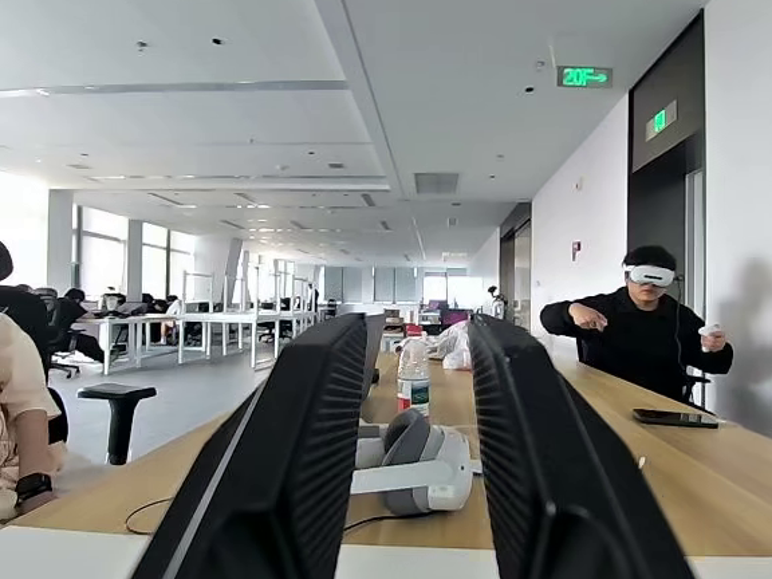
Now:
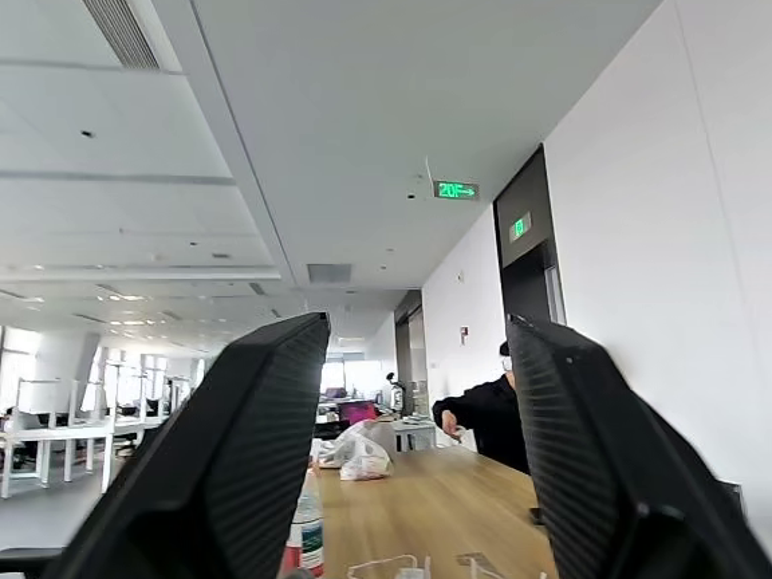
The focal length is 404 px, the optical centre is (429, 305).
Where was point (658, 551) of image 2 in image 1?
on the gripper
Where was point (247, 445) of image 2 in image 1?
on the gripper
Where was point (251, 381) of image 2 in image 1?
on the gripper
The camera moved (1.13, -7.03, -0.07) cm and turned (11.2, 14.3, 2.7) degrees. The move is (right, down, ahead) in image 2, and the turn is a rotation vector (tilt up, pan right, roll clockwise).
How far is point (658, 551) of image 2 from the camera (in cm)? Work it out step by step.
Same point in image 1: it moves with the camera, so can't triangulate
Estimated depth ≈ 5.1 cm
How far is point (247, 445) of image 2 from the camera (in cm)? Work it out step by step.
Same point in image 1: it moves with the camera, so can't triangulate
Estimated depth ≈ 5.8 cm
